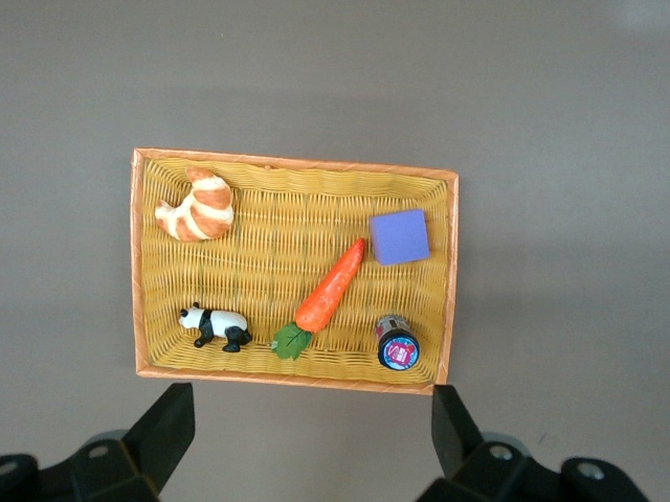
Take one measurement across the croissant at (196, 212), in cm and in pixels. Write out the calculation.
True size ≈ 9.6 cm
Edges: (175, 238), (223, 180)
Size in pixels = √((223 - 175)² + (238 - 180)²) = 75 px
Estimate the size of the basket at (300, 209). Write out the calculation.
True size ≈ 39.7 cm
Edges: (132, 261), (454, 282)
Size in pixels = √((454 - 132)² + (282 - 261)²) = 323 px
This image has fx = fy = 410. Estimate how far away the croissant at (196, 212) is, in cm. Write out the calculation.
Depth = focal length · true size / size in pixels = 410 · 9.6 / 75 = 52.5 cm
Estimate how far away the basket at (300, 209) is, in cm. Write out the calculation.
Depth = focal length · true size / size in pixels = 410 · 39.7 / 323 = 50.4 cm
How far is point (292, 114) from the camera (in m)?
0.540
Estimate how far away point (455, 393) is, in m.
0.140
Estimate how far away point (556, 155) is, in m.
0.550
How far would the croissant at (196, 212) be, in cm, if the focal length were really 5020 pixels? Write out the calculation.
Depth = focal length · true size / size in pixels = 5020 · 9.6 / 75 = 642.6 cm
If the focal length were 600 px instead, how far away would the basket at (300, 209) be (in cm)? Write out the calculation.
Depth = focal length · true size / size in pixels = 600 · 39.7 / 323 = 73.7 cm
